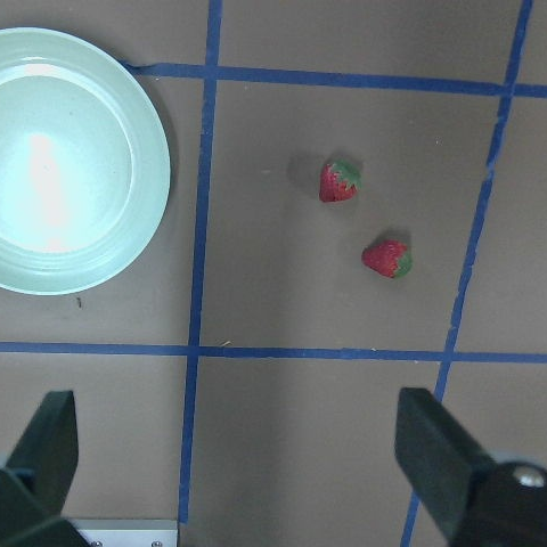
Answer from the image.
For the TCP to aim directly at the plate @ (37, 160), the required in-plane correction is 14.2 cm to the left and 7.1 cm up.
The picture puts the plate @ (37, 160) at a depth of 41.3 cm.
